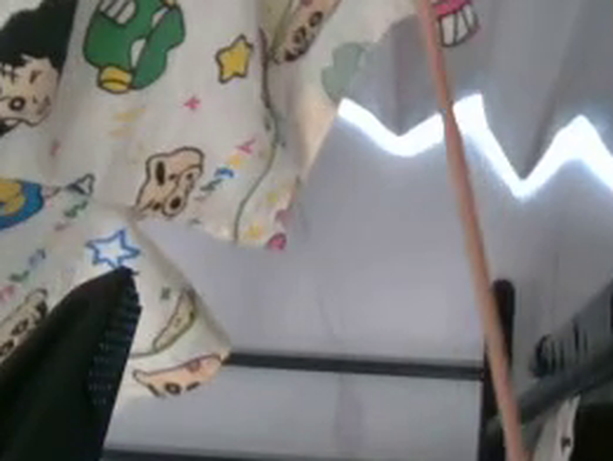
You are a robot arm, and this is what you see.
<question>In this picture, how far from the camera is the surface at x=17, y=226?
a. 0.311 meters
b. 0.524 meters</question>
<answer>a</answer>
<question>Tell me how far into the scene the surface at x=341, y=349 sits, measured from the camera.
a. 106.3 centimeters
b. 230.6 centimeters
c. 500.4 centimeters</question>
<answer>a</answer>
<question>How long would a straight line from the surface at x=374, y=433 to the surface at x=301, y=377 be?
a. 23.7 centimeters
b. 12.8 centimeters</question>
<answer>b</answer>
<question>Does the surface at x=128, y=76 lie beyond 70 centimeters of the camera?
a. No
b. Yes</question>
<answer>a</answer>
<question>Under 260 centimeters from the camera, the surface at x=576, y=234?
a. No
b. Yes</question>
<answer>b</answer>
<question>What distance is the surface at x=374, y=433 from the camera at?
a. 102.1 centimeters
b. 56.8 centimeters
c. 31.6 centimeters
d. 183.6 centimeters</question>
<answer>a</answer>
